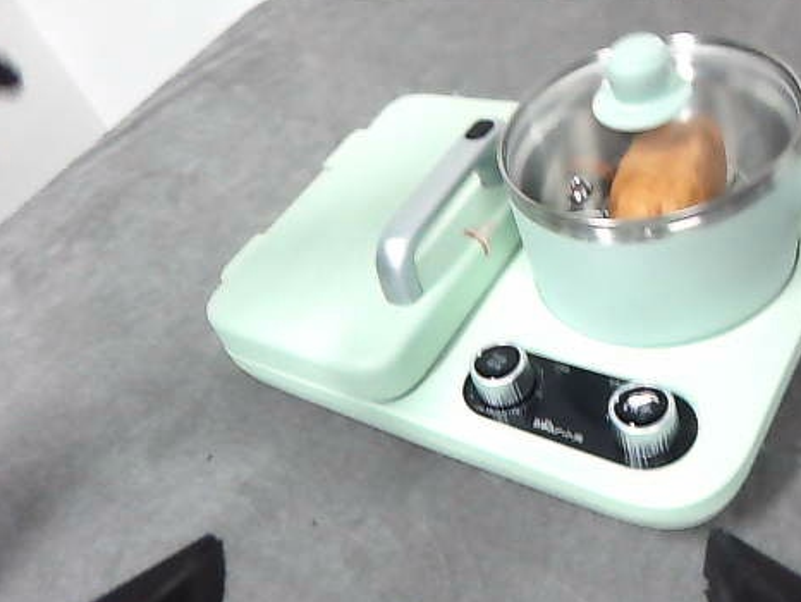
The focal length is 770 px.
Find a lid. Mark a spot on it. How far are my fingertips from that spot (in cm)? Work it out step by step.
Where the fingertips would meet: pixel (470, 558), depth: about 12.3 cm
Lid: pixel (566, 138), depth: about 44.0 cm
Ahead = object depth - fingertip depth = 44.0 - 12.3 = 31.7 cm
Right of the fingertips: about 5.7 cm
Down from the fingertips: about -16.2 cm
Straight-line distance = sqrt(ahead^2 + right^2 + down^2) = sqrt(31.7^2 + 5.7^2 + (-16.2)^2) = 36.1 cm
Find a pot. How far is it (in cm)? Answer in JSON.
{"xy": [669, 279], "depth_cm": 38.6}
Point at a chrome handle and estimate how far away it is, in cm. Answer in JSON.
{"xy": [471, 152], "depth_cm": 47.0}
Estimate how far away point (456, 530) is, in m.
0.453
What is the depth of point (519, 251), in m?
0.507
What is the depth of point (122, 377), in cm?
62.9
